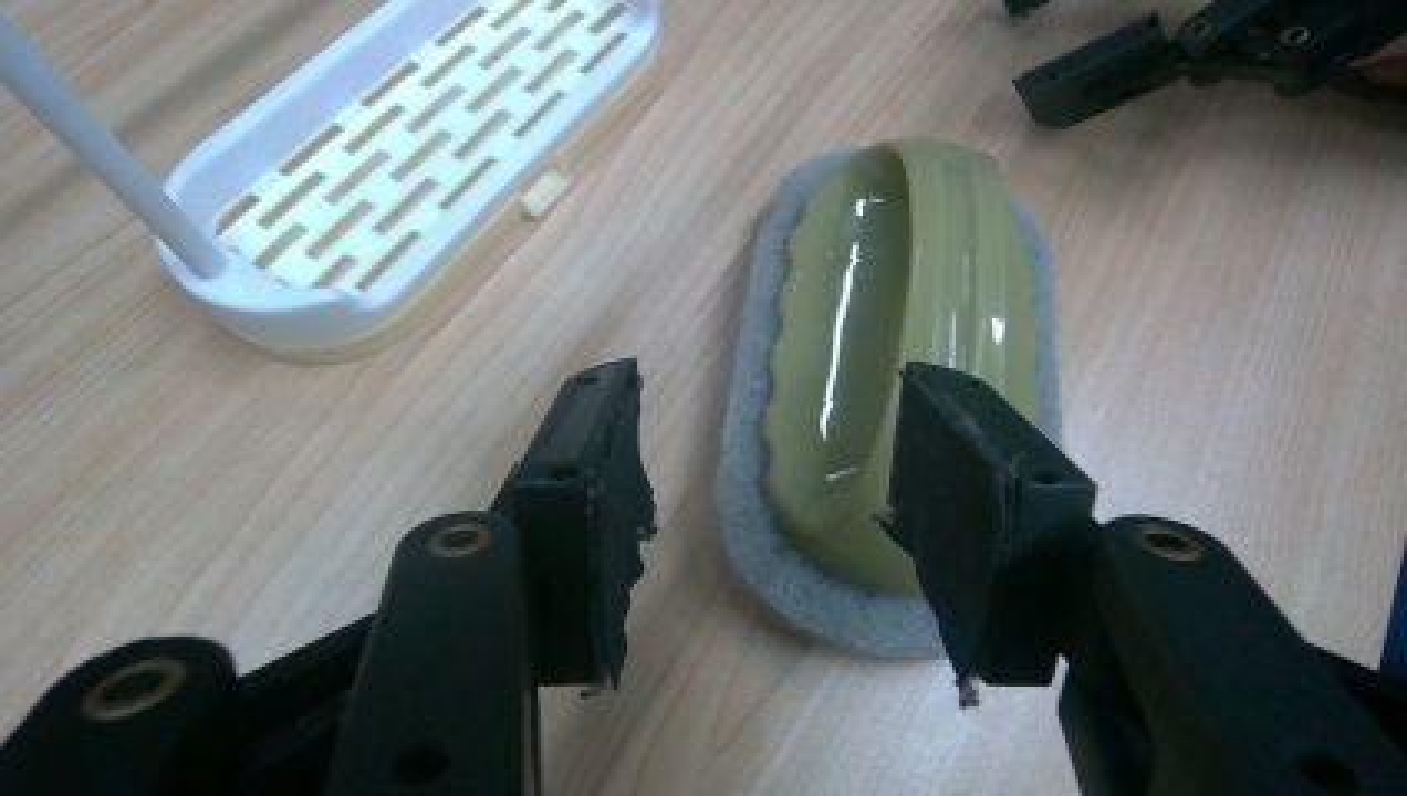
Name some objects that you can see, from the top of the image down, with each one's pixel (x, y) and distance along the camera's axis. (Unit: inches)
white plastic drain basket: [326, 217], 7.7 in
green handled sponge brush: [884, 257], 6.5 in

